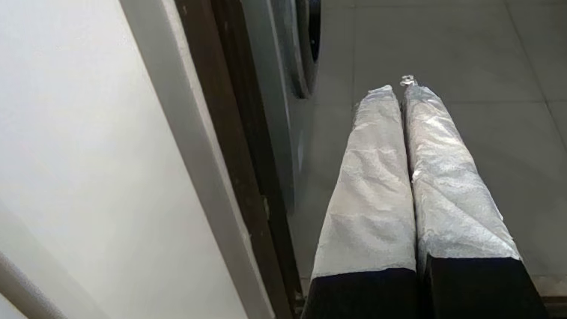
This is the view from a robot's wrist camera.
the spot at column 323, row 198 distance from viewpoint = 1.32 meters
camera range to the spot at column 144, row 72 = 0.49 meters
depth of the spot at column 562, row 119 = 1.37 meters
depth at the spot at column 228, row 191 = 0.76 meters
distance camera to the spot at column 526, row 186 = 1.23 meters
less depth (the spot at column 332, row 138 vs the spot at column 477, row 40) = The spot at column 332, row 138
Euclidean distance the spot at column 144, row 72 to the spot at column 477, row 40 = 1.54 meters
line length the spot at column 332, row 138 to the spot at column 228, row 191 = 0.77 meters
